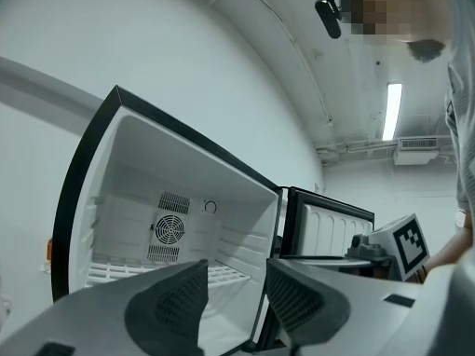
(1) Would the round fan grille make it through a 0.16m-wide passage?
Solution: yes
